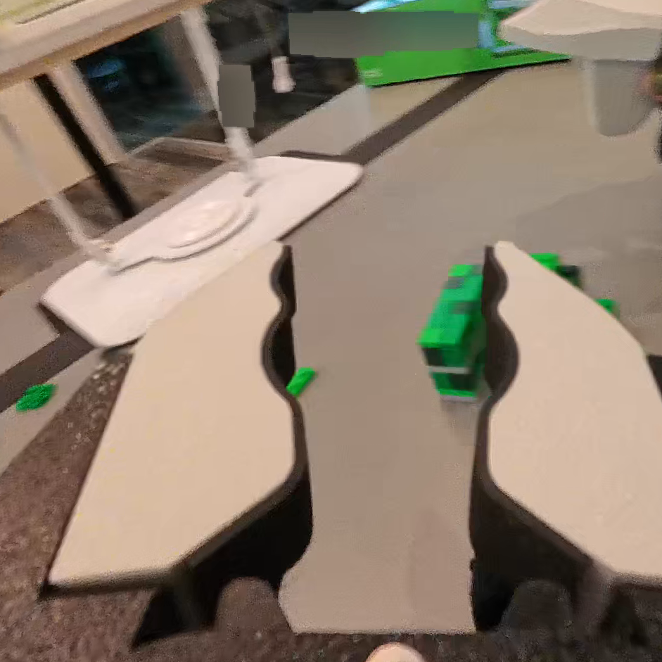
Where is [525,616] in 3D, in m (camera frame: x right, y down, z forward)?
(0.020, 0.029, 0.058)

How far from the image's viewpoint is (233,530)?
7.0cm

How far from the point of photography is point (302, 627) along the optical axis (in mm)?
183

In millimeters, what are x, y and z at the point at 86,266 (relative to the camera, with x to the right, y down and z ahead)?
(-192, -56, 475)

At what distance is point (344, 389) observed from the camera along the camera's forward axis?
256 mm

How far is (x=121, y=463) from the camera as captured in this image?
0.259 ft

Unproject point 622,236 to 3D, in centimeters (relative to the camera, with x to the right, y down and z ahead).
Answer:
(14.5, -4.8, 26.2)

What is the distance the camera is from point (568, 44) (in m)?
0.190

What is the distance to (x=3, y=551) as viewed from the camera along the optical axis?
70 millimetres

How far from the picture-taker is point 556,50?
19.3cm

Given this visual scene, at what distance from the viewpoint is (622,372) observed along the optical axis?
85 millimetres

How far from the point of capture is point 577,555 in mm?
63
